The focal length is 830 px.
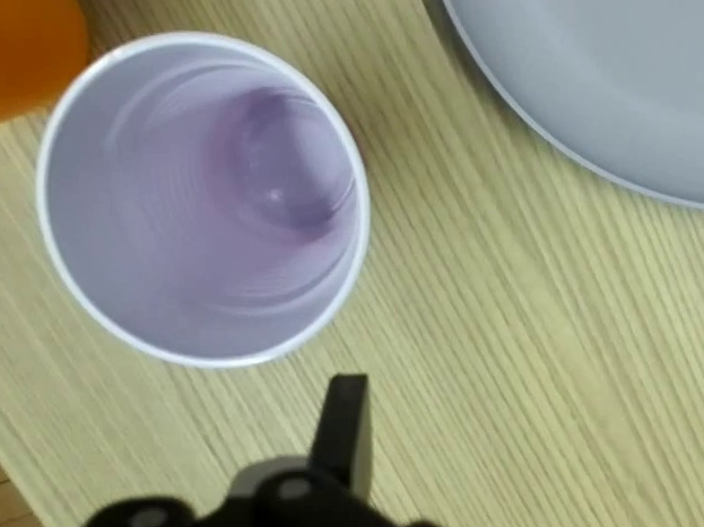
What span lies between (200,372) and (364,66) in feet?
0.491

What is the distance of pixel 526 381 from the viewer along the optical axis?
0.351 meters

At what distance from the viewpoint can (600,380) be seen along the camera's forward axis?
0.346 meters

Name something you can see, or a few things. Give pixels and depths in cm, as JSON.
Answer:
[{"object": "table", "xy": [554, 295], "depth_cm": 34.2}]

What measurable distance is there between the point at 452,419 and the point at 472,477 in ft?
0.098

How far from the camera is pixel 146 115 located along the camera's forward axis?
27.4cm

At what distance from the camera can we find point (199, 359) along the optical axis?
24.5 centimetres

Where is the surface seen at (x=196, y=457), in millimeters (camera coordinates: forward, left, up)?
(384, 71, -89)

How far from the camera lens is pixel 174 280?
0.278m

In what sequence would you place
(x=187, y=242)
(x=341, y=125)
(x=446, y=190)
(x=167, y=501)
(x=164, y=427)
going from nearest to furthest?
(x=167, y=501), (x=341, y=125), (x=187, y=242), (x=446, y=190), (x=164, y=427)

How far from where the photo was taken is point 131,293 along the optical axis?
260 mm

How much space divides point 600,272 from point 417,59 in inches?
4.48

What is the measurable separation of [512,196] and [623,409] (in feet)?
0.344

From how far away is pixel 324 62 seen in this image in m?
0.337

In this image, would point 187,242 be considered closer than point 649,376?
Yes

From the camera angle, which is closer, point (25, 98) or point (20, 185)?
point (25, 98)

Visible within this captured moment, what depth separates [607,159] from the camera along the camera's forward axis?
0.321m

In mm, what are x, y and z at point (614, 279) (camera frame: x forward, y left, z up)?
(336, -109, -6)
